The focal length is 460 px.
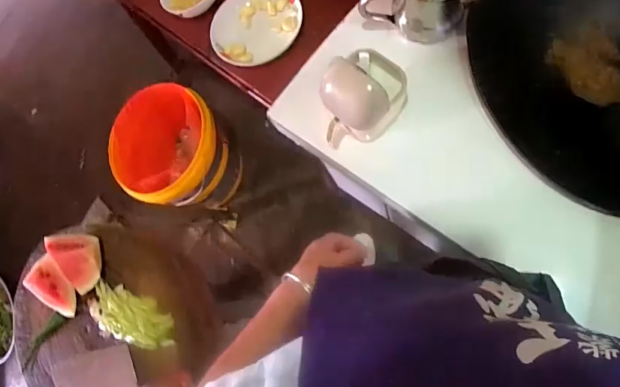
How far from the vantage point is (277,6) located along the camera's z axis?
2.654 feet

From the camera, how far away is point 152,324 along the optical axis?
65.1 cm

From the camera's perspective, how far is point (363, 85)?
1.742 feet

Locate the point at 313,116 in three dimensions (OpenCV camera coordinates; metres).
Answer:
(0.003, -0.111, 0.666)

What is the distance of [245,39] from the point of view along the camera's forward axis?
81.9cm

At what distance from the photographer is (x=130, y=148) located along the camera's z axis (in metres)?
1.201

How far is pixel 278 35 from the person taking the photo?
2.643 feet

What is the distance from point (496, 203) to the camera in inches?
23.33

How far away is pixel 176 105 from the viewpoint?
48.49 inches

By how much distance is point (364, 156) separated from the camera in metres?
0.650
